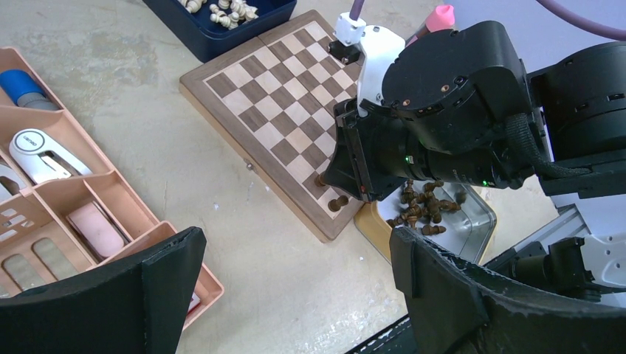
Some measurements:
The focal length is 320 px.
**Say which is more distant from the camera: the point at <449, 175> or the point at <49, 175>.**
The point at <49, 175>.

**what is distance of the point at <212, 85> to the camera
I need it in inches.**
Around 16.3in.

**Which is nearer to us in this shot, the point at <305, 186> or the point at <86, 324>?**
The point at <86, 324>.

